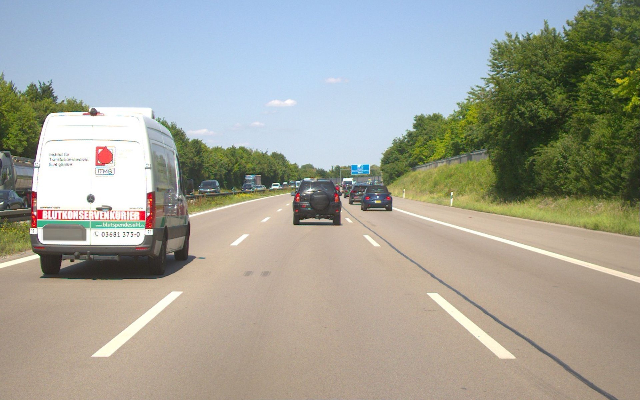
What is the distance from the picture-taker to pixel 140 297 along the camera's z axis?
15.1 m

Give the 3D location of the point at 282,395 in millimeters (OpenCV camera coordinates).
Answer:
(-251, 1419, 8187)

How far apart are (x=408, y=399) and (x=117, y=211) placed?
876 centimetres

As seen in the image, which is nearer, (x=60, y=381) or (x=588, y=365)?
(x=60, y=381)

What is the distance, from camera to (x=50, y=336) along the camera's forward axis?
11.2 meters

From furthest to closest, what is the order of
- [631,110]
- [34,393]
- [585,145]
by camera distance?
[585,145]
[631,110]
[34,393]

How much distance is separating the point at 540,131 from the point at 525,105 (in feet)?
5.82

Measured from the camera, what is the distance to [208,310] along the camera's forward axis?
1355 cm

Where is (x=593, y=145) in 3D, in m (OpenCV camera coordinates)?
(13.73, -2.50, 56.91)

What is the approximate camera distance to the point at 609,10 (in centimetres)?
6061

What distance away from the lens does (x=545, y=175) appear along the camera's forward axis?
6781 cm

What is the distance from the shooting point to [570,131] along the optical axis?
64.6m

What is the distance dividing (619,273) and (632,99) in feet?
121

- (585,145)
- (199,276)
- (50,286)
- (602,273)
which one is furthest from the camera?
(585,145)

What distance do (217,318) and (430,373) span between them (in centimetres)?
412

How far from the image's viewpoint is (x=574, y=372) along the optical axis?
9113mm

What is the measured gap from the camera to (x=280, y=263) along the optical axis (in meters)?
21.4

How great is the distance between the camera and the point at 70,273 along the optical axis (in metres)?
18.6

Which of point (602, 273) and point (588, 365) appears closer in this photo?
point (588, 365)

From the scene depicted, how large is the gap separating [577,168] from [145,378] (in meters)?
53.4

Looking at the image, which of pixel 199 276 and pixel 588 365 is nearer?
pixel 588 365

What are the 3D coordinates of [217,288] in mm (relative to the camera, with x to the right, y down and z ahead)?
(-1442, 1316, 16370)

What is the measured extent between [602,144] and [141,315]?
4296cm
